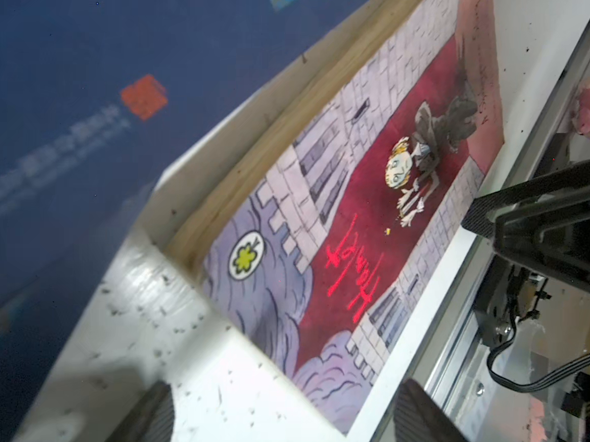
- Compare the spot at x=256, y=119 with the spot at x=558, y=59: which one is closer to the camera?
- the spot at x=256, y=119
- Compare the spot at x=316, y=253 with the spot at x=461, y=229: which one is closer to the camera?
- the spot at x=316, y=253
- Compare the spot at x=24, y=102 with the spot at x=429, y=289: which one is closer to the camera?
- the spot at x=24, y=102
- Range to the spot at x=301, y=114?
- 108 mm
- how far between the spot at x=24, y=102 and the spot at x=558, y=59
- 396 mm
